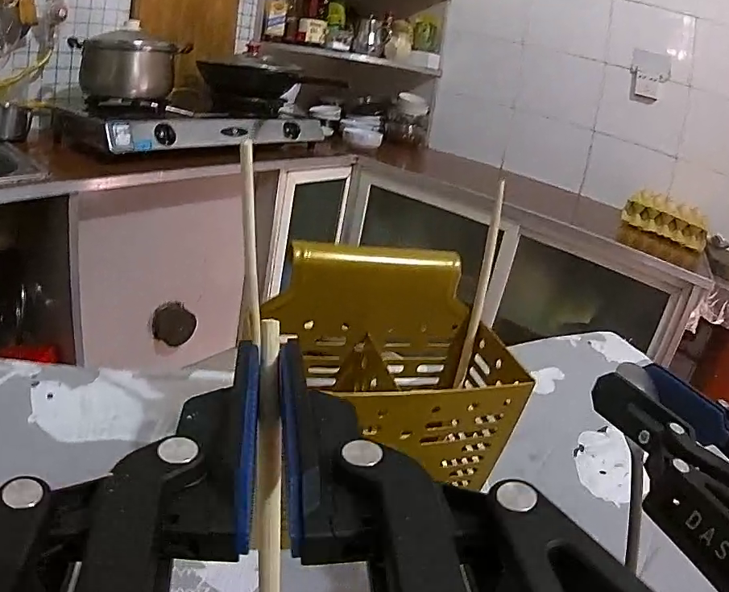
### Is distance camera to the point at (112, 240) smaller than 5 feet?
yes

### Of the point at (500, 155) and the point at (556, 43), which one is farther from the camera?
the point at (500, 155)

### For this image, determine the depth of the point at (663, 318).
4 feet

### Give me the range from the camera to the point at (29, 355).
3 feet

### Estimate how far the point at (500, 155) lies from the point at (231, 246) in the physical scene.
4 feet

